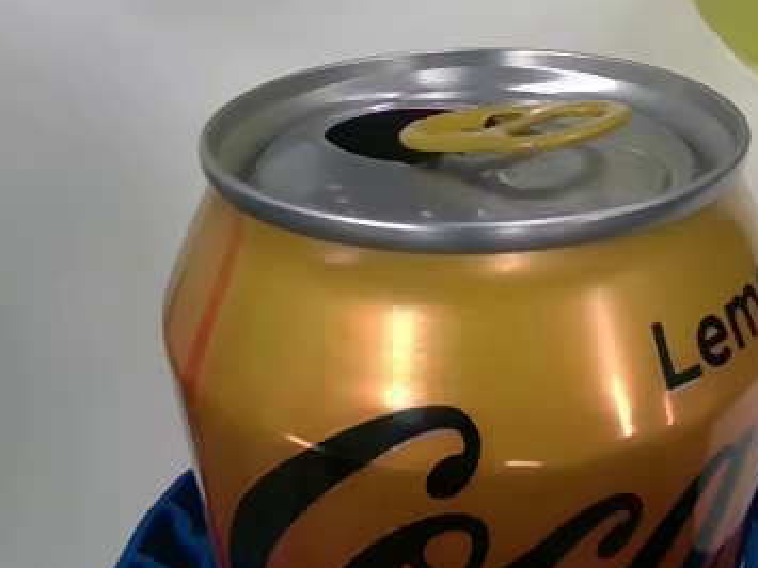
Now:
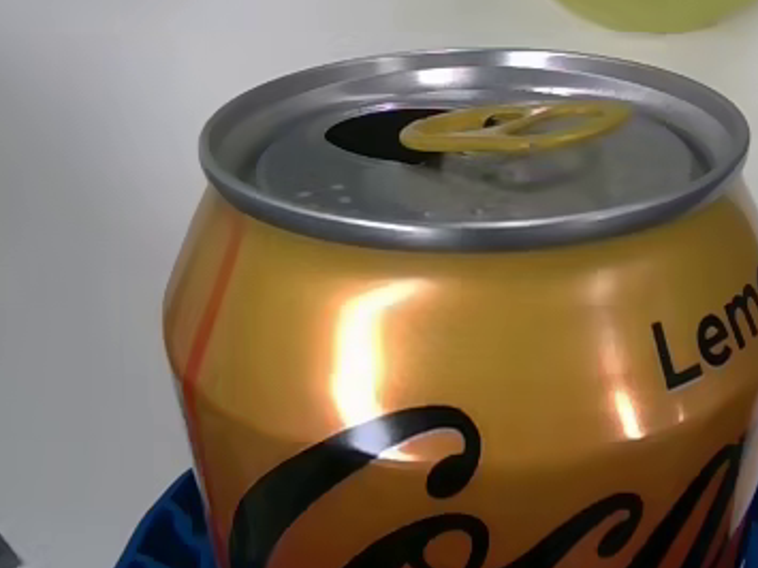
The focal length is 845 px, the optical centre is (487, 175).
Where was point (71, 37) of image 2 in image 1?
[186, 70]
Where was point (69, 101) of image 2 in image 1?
[173, 136]
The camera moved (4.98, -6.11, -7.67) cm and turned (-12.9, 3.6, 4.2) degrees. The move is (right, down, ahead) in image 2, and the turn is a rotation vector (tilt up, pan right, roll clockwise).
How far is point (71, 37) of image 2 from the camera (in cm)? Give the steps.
In image 1: (186, 70)
Lens distortion: small
With the camera's turn undone = (186, 70) rotated by (12.9, -3.6, -4.2) degrees = (92, -111)
Parallax in y = -111 - 37 = -148 px
Pixels from centre = -111 - 175 = -286 px
Depth = (focal length · move down - pixels from centre · move ahead) / parallax = (845 · (-6.11) - (-286) · (-7.67)) / (-148) = (-5162.95 - 2193.62) / (-148) = -7356.57 / (-148) = 49.7 cm
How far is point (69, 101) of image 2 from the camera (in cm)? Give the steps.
In image 1: (173, 136)
Lens distortion: small
With the camera's turn undone = (173, 136) rotated by (12.9, -3.6, -4.2) degrees = (89, -37)
Parallax in y = -37 - 101 = -138 px
Pixels from centre = -37 - 175 = -212 px
Depth = (focal length · move down - pixels from centre · move ahead) / parallax = (845 · (-6.11) - (-212) · (-7.67)) / (-138) = (-5162.95 - 1626.04) / (-138) = -6788.99 / (-138) = 49.2 cm
